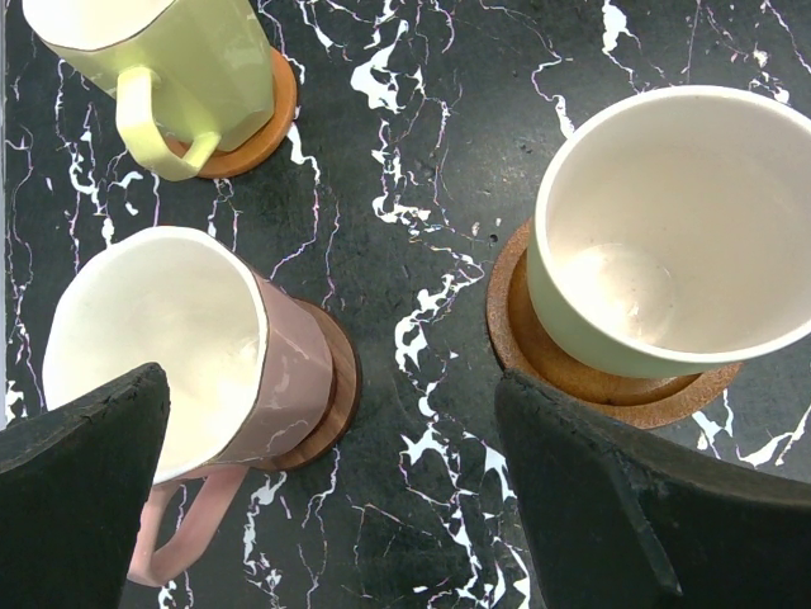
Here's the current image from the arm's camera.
gripper has to go left to reach the wooden coaster located at (649, 402)? no
Where does the pale pinkish cup sit, left or right, with respect to the gripper? left
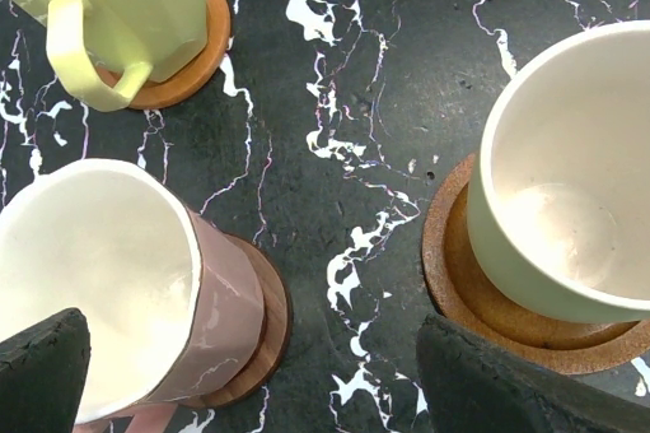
gripper has to go left to reach the pale pinkish cup located at (99, 248)? yes
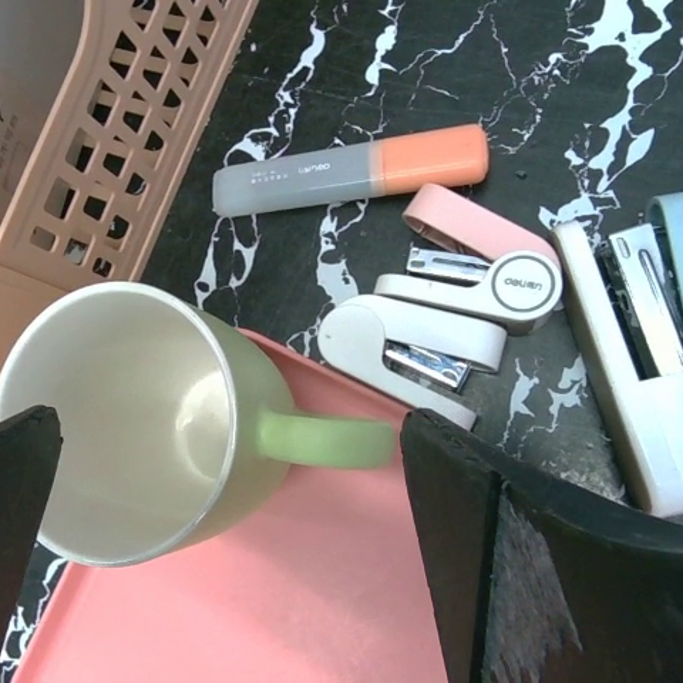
gripper has to go left to reach the pink tray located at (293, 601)? no
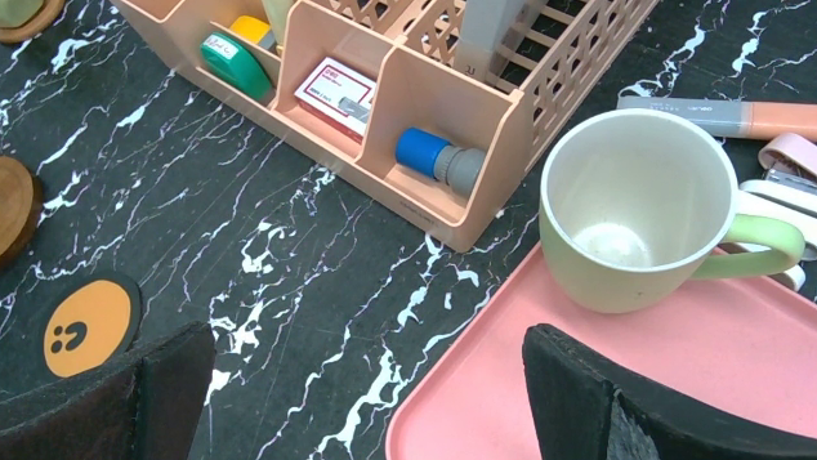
gripper has to go left to reach the smooth olive green mug located at (637, 179)? no
